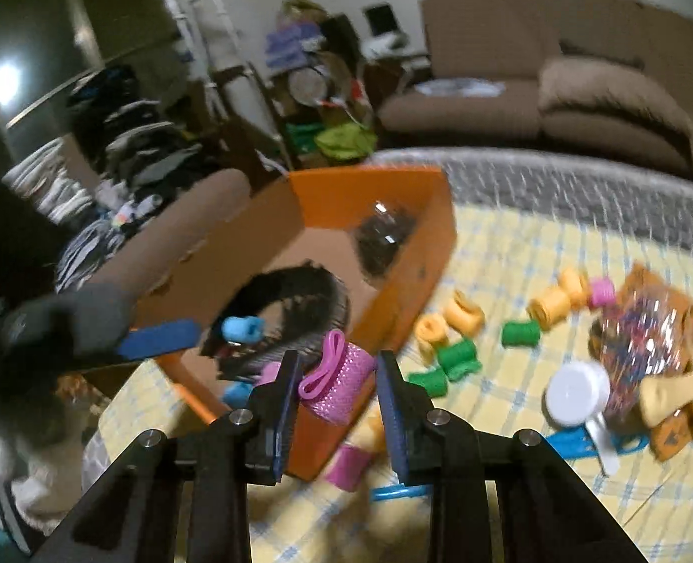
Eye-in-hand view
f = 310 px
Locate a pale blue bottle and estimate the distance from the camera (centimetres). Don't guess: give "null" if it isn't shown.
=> null
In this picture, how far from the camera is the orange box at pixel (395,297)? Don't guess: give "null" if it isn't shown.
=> Approx. 21.3 cm.
